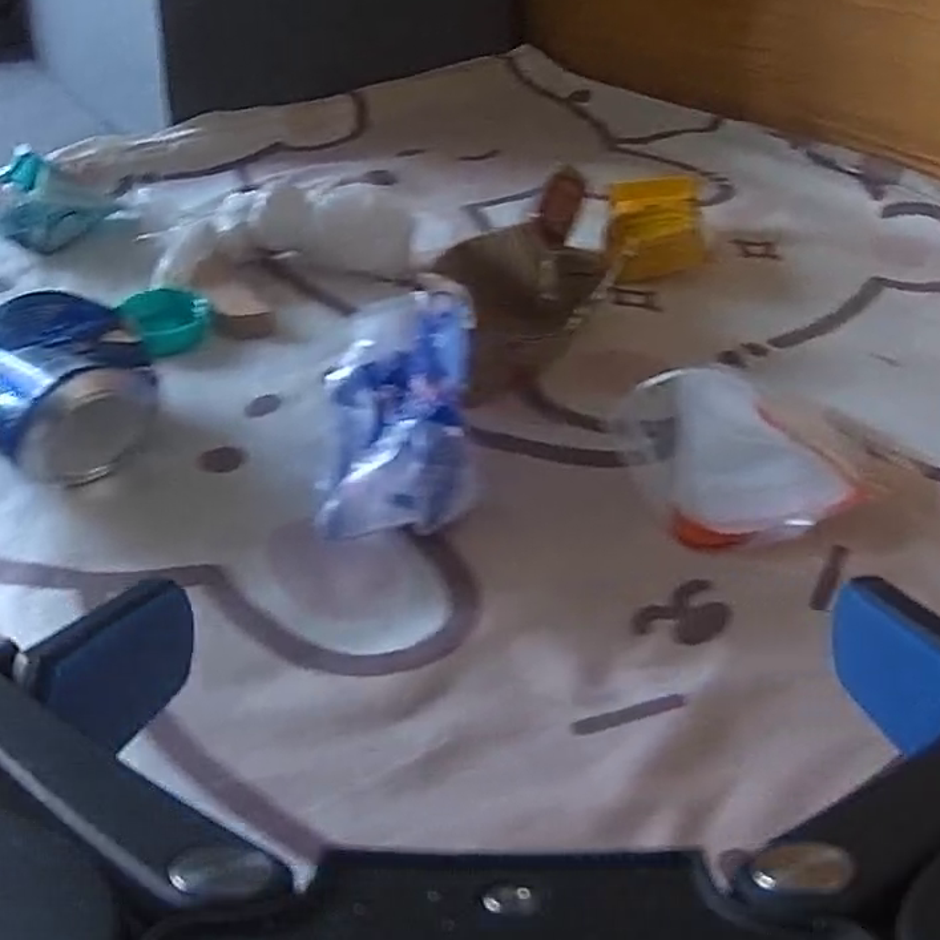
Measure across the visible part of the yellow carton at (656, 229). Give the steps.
True size ≈ 5.4 cm
Edge pixels: (609, 234), (704, 226)
Size in pixels = sqrt((704 - 609)^2 + (234 - 226)^2) = 95 px
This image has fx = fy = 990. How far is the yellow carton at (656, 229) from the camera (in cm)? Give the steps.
Depth = focal length * true size / size in pixels = 990 * 5.4 / 95 = 56.3 cm
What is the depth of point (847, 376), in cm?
46.1
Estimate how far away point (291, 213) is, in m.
0.543
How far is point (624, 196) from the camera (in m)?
0.595
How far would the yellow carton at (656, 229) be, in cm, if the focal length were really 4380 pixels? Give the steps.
Depth = focal length * true size / size in pixels = 4380 * 5.4 / 95 = 249.0 cm
